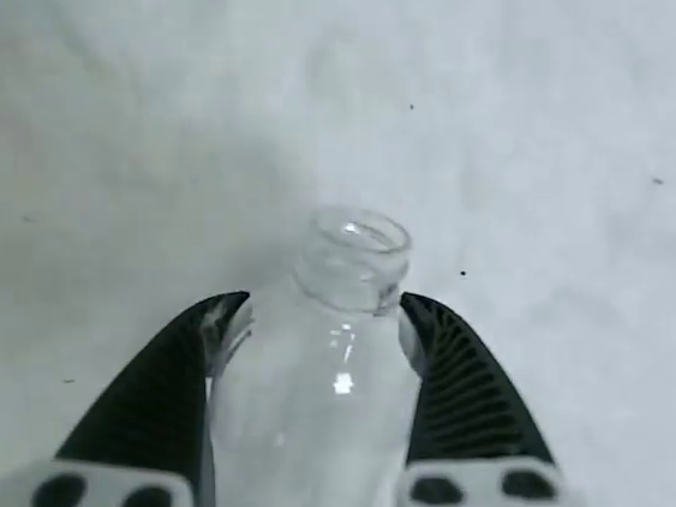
What distance is the spot at pixel (479, 494) from the camera at (inches)? Number only.
3.0
Please tell me the depth of the spot at pixel (617, 282) as seen from the camera. In inches, please. Number only.
5.5
What's nearer the camera in this picture, the spot at pixel (181, 454) or the spot at pixel (508, 202)?
spot at pixel (181, 454)
What's the depth to the spot at pixel (261, 108) (inches)? Number only.
4.9
How far off is the spot at pixel (420, 225) from whoever took this picture (inches)? Number only.
5.3
depth of the spot at pixel (91, 262)
In inches, please. Number only.
5.3
The spot at pixel (91, 262) is how far from the spot at pixel (479, 494) (inches)? Number only.
4.1
